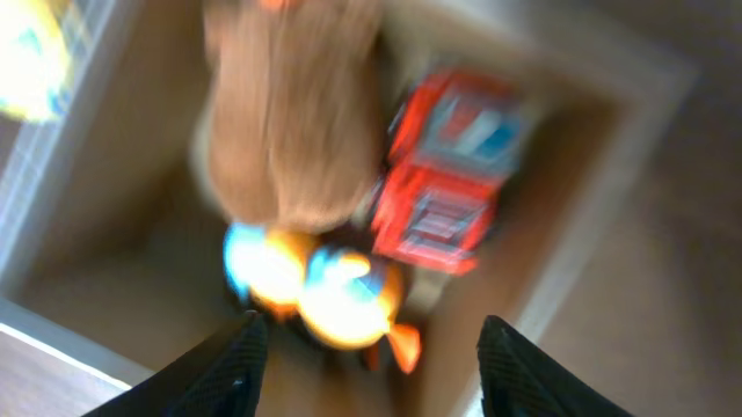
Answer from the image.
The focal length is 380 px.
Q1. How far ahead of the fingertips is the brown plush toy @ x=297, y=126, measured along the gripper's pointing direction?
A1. The brown plush toy @ x=297, y=126 is 90 millimeters ahead.

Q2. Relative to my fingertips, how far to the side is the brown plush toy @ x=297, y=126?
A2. Best guess: 31 millimeters to the left.

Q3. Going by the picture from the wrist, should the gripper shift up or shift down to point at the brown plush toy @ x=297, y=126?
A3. Up, in the camera frame.

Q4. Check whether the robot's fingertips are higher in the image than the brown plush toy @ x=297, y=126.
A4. No.

